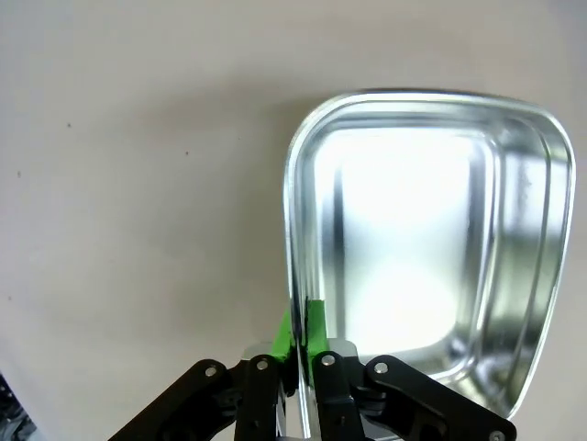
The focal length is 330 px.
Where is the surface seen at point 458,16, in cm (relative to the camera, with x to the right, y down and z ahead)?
(9.0, -11.4, 14.1)

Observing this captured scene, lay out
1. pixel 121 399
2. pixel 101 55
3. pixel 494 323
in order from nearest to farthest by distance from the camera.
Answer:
pixel 101 55 < pixel 494 323 < pixel 121 399

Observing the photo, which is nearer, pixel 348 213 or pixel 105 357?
pixel 348 213

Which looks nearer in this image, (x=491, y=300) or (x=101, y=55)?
(x=101, y=55)

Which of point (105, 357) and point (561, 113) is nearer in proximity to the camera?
point (561, 113)

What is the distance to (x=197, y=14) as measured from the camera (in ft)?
0.460

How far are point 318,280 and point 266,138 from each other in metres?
0.079

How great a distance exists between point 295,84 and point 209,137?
5.0cm

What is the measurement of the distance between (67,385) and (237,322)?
16.5cm

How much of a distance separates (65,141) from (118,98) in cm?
4.2

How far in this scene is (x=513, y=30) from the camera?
0.142m

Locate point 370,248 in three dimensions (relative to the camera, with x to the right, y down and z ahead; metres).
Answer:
(0.041, 0.012, 0.175)

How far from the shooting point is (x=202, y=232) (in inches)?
6.69

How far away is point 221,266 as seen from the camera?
0.175m

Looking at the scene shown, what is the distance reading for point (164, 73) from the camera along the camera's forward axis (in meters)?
0.148

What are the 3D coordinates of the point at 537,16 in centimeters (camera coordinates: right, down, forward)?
(15.3, -13.1, 13.8)

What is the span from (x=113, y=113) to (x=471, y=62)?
19.5 cm

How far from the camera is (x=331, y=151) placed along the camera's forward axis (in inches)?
6.32

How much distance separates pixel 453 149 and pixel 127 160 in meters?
0.174

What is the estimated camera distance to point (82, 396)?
0.203m

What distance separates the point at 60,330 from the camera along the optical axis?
7.33 inches

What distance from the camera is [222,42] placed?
0.476ft

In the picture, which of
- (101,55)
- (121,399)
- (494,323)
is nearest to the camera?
(101,55)
